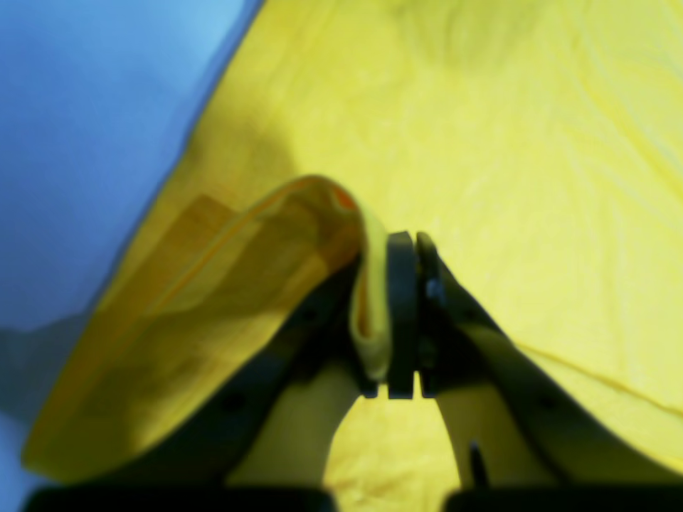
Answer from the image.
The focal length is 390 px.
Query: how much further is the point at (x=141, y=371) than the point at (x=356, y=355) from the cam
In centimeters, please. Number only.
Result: 3.4
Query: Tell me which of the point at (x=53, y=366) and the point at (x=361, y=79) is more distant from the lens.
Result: point at (x=361, y=79)
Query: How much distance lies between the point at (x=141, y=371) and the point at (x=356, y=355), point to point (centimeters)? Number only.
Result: 7.3
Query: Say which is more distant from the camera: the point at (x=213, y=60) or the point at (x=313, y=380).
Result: point at (x=213, y=60)
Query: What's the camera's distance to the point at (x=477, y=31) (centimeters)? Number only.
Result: 18.5
